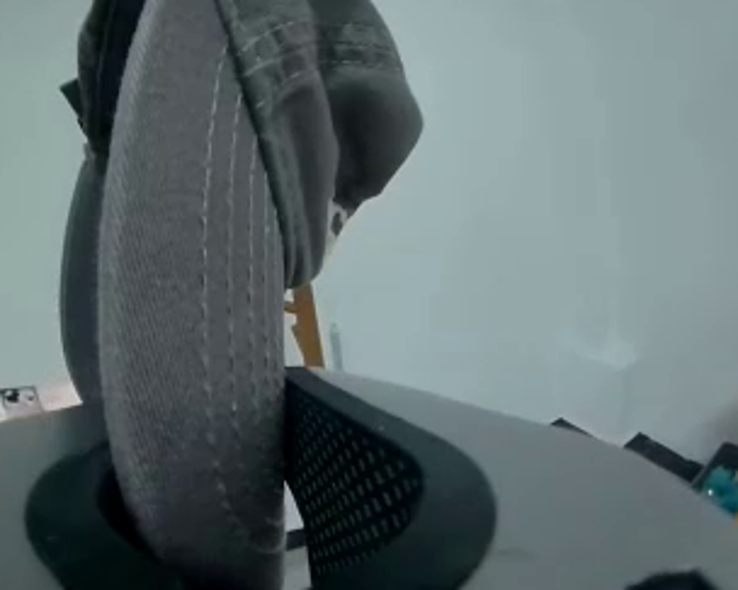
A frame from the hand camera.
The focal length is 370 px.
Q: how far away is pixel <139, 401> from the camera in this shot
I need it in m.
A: approximately 0.067 m
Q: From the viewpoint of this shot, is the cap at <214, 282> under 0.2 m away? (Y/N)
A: Y
